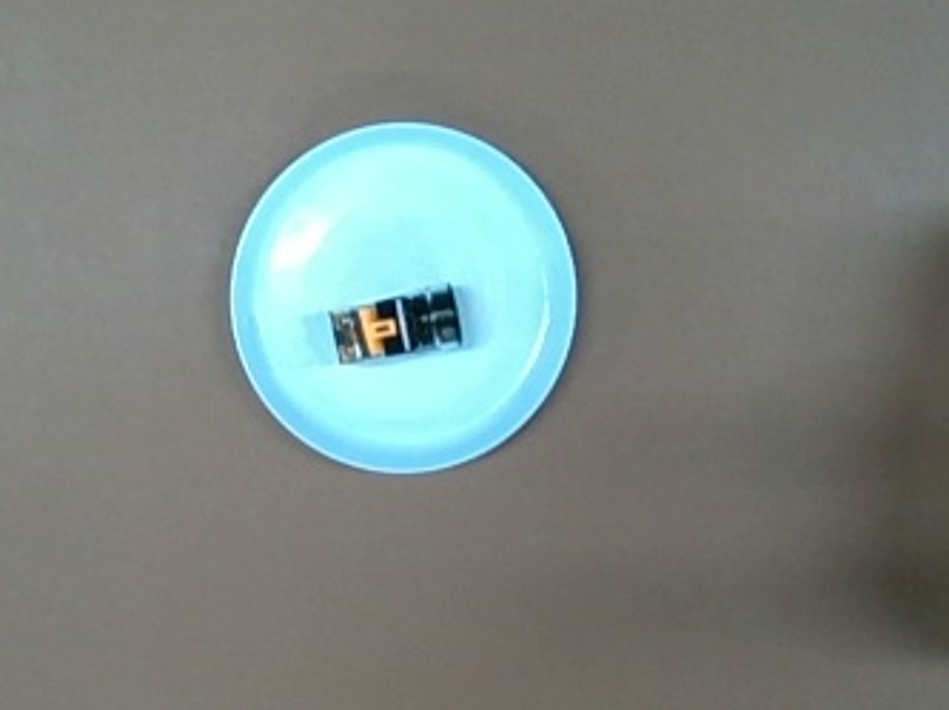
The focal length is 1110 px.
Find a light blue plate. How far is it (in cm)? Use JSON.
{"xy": [394, 212], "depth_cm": 59.4}
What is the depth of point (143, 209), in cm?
60.6
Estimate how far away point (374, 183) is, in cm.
59.1
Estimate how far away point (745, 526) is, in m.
0.62
